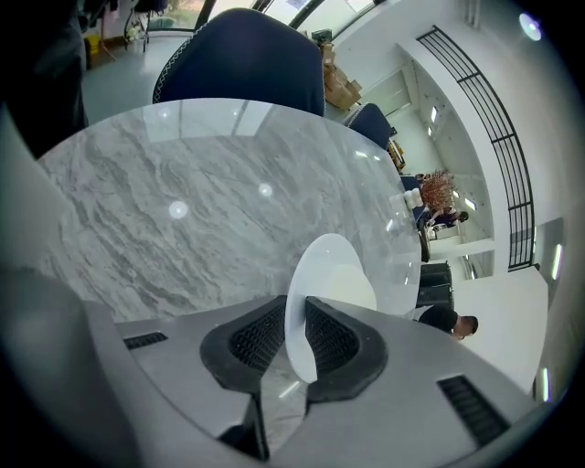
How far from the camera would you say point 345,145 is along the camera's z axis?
0.875 feet

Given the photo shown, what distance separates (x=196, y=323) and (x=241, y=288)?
4.2 centimetres

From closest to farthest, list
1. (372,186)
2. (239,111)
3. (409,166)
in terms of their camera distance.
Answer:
(239,111) → (372,186) → (409,166)

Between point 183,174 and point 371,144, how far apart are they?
1.879 ft

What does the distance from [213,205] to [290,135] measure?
0.465ft

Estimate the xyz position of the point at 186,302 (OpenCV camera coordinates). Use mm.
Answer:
(-73, 48, 74)

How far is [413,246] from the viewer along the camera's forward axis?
0.517 metres

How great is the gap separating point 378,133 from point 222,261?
2.463ft

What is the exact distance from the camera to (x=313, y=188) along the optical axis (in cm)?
17.0

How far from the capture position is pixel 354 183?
0.244 m

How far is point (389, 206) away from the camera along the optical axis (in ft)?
1.197

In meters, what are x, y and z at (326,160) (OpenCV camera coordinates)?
(0.052, -0.113, 0.206)

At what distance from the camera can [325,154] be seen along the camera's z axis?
0.685ft

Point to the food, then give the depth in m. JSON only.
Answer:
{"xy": [353, 292], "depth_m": 0.153}

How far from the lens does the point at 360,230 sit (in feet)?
0.723

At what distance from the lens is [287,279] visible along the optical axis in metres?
0.123

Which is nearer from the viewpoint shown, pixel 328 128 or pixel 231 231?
pixel 231 231

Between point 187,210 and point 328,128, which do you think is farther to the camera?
point 328,128
